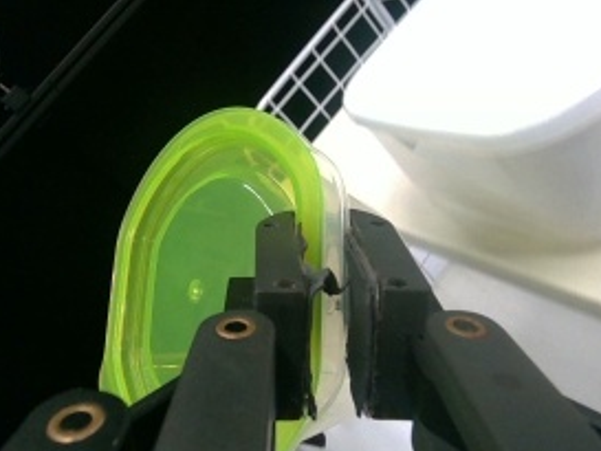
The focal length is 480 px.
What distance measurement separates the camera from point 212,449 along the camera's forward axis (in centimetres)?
5.0

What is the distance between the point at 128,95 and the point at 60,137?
174 millimetres

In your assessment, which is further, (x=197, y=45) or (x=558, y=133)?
(x=197, y=45)

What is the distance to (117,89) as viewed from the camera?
41.10 inches

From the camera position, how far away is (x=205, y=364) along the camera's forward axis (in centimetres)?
6.4

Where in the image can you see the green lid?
[199, 280]

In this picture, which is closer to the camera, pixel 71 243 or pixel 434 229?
pixel 434 229

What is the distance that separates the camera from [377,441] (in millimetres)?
408

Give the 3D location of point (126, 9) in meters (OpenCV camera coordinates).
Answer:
(-0.375, -0.465, 1.009)

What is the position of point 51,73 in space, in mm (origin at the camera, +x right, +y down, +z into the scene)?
(-521, -318, 973)

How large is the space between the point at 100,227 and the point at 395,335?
3.721 ft

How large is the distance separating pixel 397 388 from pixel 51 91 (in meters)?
1.091

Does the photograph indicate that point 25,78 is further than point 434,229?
Yes

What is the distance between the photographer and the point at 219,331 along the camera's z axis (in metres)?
0.071

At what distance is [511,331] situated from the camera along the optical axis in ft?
1.228

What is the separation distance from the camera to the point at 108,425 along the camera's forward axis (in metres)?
0.055

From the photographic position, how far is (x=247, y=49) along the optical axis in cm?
115.8

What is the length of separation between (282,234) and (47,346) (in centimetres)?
120.4
